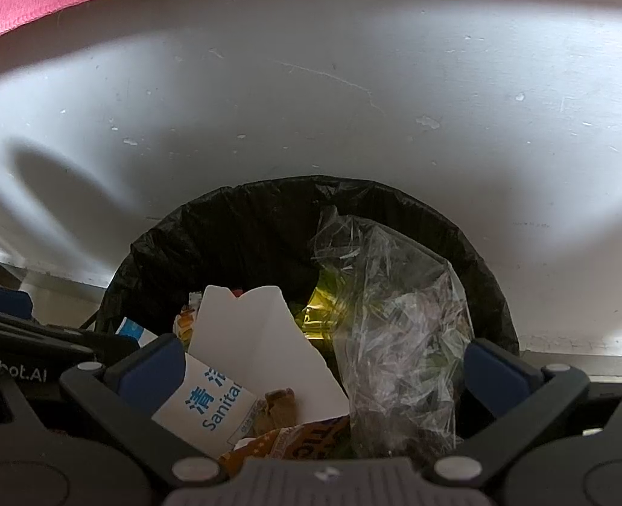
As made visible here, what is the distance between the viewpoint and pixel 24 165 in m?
0.437

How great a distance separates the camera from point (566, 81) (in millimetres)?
217

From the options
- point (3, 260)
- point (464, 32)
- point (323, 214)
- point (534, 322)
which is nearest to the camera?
point (464, 32)

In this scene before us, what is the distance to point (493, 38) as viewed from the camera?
0.210 m

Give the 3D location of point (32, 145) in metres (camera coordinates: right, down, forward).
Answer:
(-0.296, -0.110, 0.400)

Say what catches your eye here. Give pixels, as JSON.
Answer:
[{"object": "clear plastic bag", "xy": [394, 306]}]

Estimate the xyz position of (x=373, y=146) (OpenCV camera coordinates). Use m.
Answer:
(0.043, -0.074, 0.305)

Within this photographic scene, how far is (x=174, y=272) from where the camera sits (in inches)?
13.57

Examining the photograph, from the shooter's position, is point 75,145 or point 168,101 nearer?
point 168,101

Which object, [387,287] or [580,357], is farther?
[580,357]

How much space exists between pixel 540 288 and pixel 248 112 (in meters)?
0.325

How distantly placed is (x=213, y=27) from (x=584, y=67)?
0.222m

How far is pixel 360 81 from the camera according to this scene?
0.260m

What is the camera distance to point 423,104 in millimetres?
263

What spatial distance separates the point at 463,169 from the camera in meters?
0.304

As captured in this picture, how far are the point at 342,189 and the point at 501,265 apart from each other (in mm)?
173

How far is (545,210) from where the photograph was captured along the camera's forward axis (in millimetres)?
316

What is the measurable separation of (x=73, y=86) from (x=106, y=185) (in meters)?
0.139
